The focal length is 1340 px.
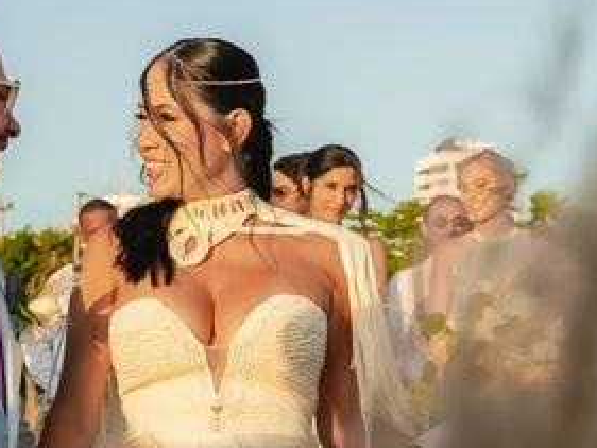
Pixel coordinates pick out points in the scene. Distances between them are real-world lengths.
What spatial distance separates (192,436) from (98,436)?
291 mm

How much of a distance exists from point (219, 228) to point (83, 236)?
4967 millimetres

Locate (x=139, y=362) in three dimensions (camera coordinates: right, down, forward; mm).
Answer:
(-397, 344, 3316)

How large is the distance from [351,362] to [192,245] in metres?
0.53

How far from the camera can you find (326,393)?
3.56m

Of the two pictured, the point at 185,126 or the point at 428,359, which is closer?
the point at 428,359

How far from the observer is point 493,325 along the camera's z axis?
0.62 meters

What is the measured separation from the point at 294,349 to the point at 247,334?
122 mm

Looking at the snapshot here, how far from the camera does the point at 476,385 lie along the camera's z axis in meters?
0.57

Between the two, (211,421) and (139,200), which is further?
(139,200)

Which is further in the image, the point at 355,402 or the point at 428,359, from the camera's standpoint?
the point at 355,402

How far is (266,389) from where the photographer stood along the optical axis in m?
3.29

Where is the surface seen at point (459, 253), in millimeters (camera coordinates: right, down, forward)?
(86, 16, 731)

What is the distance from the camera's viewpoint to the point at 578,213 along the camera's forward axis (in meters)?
0.53

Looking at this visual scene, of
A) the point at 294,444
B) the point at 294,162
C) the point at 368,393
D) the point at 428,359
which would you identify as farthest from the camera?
the point at 294,162

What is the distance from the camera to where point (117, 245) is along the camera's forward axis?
3479 mm

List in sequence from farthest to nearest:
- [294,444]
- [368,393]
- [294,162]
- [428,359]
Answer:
[294,162] > [294,444] > [368,393] > [428,359]

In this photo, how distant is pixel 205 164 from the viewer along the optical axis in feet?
11.4

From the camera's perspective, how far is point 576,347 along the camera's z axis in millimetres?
547

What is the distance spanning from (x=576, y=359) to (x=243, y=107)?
296 centimetres

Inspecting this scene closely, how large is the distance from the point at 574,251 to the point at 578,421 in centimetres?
7

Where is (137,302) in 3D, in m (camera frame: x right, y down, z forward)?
(-0.40, 0.20, 3.33)

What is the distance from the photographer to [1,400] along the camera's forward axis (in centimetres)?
280
